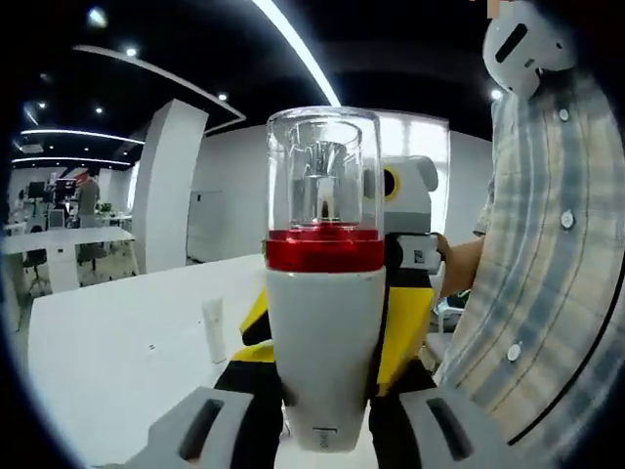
the spot at pixel (461, 214) z-depth (metres): 2.09
the spot at pixel (187, 255) depth estimate (metres): 3.30
estimated depth of the spot at pixel (196, 94) (metres): 1.81
camera-to-spot at pixel (278, 275) distance (metres): 0.06
the spot at pixel (278, 275) / the spot at pixel (449, 135) distance (metres): 2.99
depth to the spot at pixel (449, 135) (metres): 2.03
